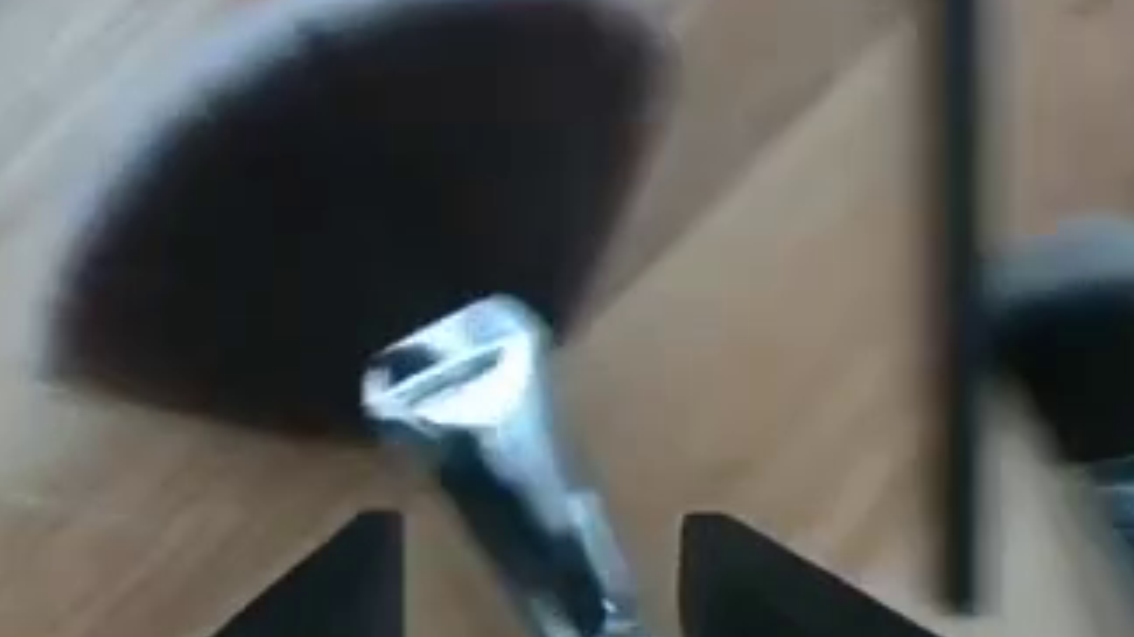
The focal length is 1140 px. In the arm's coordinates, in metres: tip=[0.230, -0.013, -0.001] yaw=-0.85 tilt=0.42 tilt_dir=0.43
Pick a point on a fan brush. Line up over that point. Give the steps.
Fan brush: at (477, 414)
Spot straight below the gripper: (534, 557)
Offset right in the image ~ -0.005 m
Offset up in the image ~ 0.015 m
Image right, in the arm's axes = (cos(yaw), sin(yaw)) = (cos(-0.85), sin(-0.85)) = (0.660, -0.751)
Image up, in the arm's axes = (-sin(yaw), cos(yaw)) = (0.751, 0.660)
Move = offset right * image right + offset up * image up = -0.005 * (0.660, -0.751) + 0.015 * (0.751, 0.660) = (0.008, 0.014) m
Goal = tip + move = (0.230, -0.013) + (0.008, 0.014) = (0.238, 0.001) m
Distance to move = sqrt(0.008**2 + 0.014**2) = 0.016 m
Lined up before moving (within 0.02 m)? 0.016 < 0.02, so yes
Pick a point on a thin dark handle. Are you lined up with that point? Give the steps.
Thin dark handle: at (953, 148)
Spot straight below the gripper: (534, 557)
Offset right in the image ~ 0.052 m
Offset up in the image ~ 0.046 m
Image right, in the arm's axes = (cos(yaw), sin(yaw)) = (cos(-0.85), sin(-0.85)) = (0.660, -0.751)
Image up, in the arm's axes = (-sin(yaw), cos(yaw)) = (0.751, 0.660)
Move = offset right * image right + offset up * image up = 0.052 * (0.660, -0.751) + 0.046 * (0.751, 0.660) = (0.069, -0.009) m
Goal = tip + move = (0.230, -0.013) + (0.069, -0.009) = (0.299, -0.022) m
Distance to move = sqrt(0.069**2 + (-0.009)**2) = 0.070 m
Lined up (within 0.02 m)? 0.070 >= 0.02, so no
